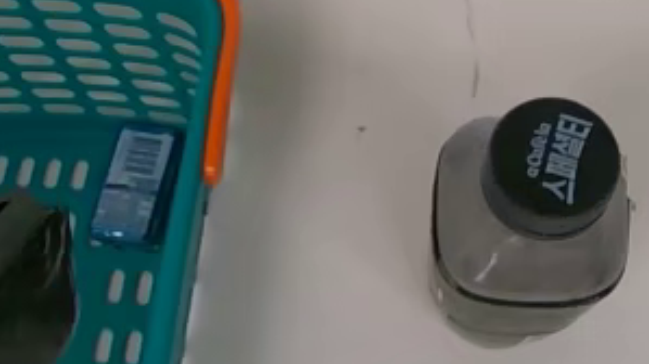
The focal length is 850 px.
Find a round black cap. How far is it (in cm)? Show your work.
Location: (552, 170)
Edges: (518, 231), (581, 105)
Size in the image = √((581 − 518)² + (231 − 105)²) = 141 px
Actual size ≈ 4.1 cm
Depth = focal length × actual size / size in the image = 850 × 4.1 / 141 = 24.7 cm
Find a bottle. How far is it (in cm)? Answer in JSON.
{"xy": [532, 209], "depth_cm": 23.8}
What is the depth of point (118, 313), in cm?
52.3
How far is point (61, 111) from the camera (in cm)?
54.7
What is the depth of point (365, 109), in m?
0.43
